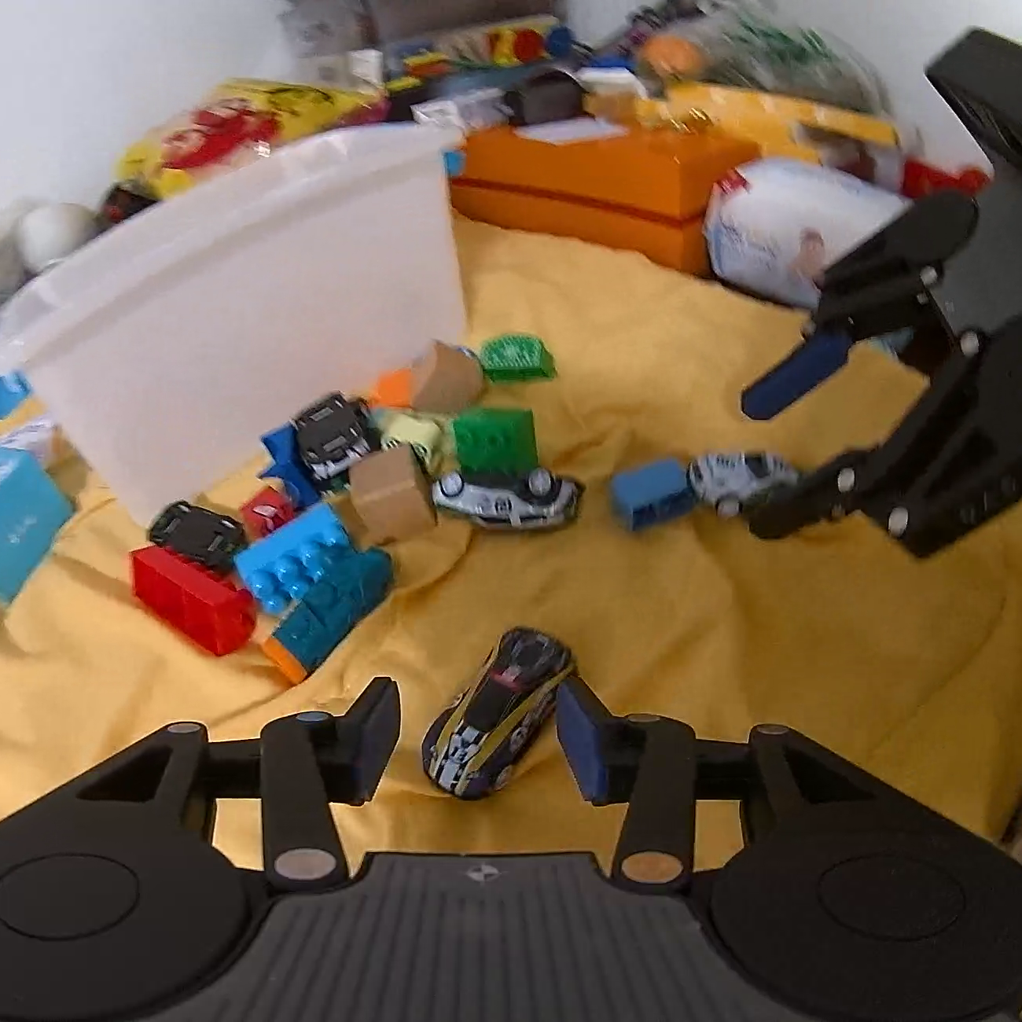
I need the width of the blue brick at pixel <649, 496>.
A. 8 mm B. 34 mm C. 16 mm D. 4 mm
B. 34 mm
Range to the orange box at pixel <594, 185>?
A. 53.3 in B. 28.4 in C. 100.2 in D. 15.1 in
D. 15.1 in
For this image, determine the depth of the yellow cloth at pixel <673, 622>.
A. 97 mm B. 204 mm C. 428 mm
B. 204 mm
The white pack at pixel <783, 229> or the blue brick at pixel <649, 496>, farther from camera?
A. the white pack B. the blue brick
A. the white pack
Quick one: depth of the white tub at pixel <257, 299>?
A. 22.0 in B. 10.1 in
B. 10.1 in
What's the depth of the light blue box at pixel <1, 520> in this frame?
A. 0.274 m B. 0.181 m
A. 0.274 m
